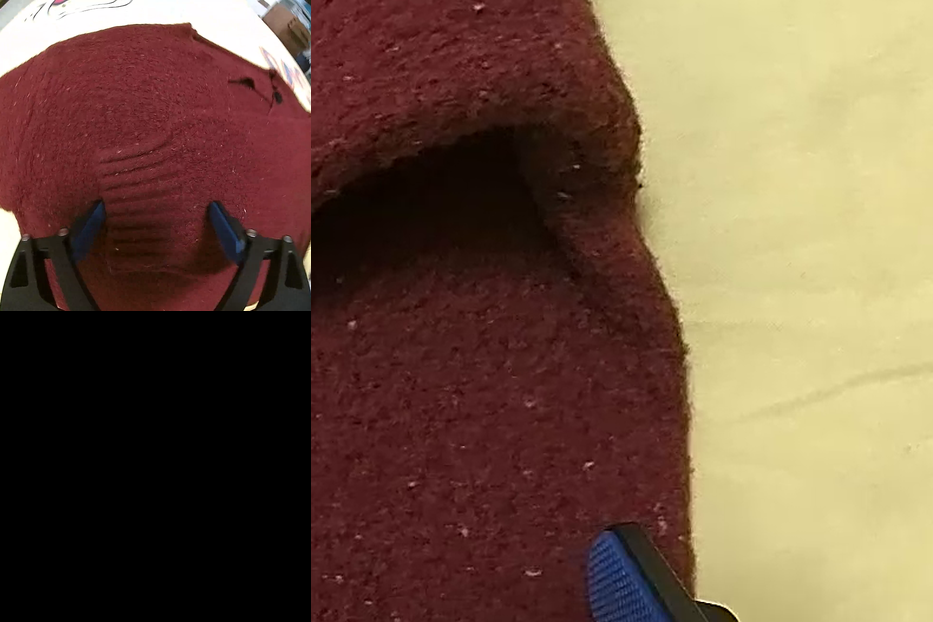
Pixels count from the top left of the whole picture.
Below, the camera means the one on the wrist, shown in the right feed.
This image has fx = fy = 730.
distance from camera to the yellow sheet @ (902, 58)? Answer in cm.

18.0 cm

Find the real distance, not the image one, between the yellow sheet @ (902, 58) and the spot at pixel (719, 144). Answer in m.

0.064 m

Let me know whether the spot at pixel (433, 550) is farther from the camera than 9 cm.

yes

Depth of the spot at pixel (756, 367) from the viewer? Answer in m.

0.156 m

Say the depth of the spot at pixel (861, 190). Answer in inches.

6.7 in

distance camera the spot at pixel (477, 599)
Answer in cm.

13.1 cm

